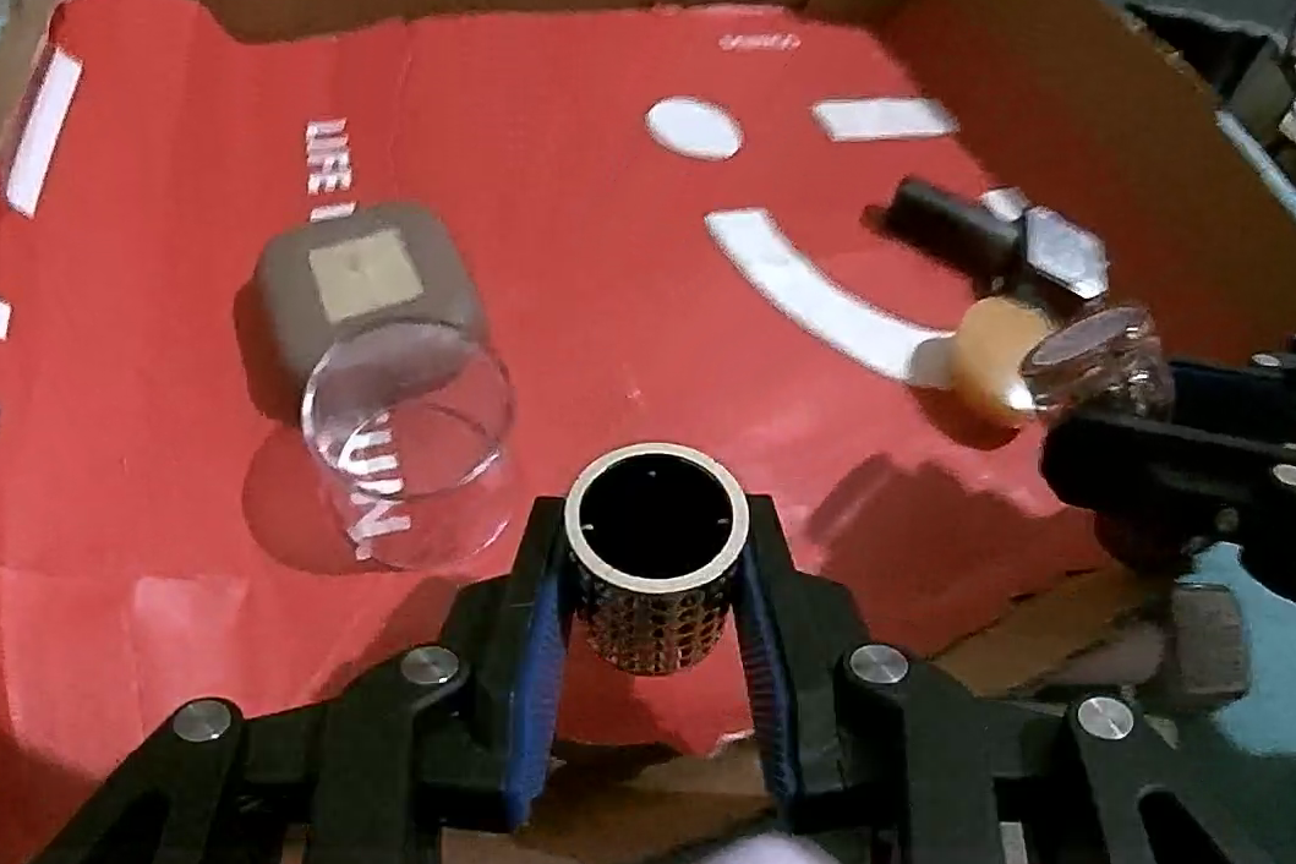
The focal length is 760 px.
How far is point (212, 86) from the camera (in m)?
0.21
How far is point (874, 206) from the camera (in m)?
0.24
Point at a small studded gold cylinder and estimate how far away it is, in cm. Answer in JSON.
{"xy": [657, 520], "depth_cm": 11.5}
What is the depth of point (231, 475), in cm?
14.2
